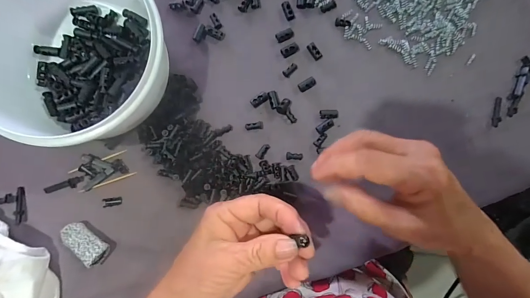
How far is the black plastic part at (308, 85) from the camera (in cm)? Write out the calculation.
Opposite edges: (298, 89), (315, 79)
True size ≈ 2.1 cm
Size in pixels = sqrt((315 - 298)^2 + (89 - 79)^2) = 20 px
Focal length ≈ 280 px
Depth = focal length * true size / size in pixels = 280 * 2.1 / 20 = 29.4 cm
